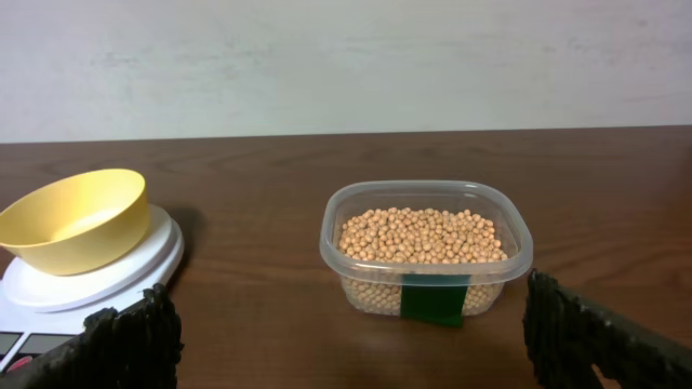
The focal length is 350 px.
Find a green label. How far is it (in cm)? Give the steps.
Location: (430, 303)
Endpoints: (402, 295), (463, 301)
Size in the image = √((463 − 402)² + (301 − 295)²) = 61 px
Actual size ≈ 4.4 cm
Depth = focal length × actual size ÷ size in the image = 350 × 4.4 ÷ 61 = 25.2 cm
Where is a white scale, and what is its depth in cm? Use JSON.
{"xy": [49, 302], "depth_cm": 28.9}
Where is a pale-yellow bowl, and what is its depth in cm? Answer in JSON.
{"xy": [82, 241], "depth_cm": 27.6}
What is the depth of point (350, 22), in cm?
52.3
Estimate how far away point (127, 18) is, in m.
0.537
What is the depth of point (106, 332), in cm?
7.1
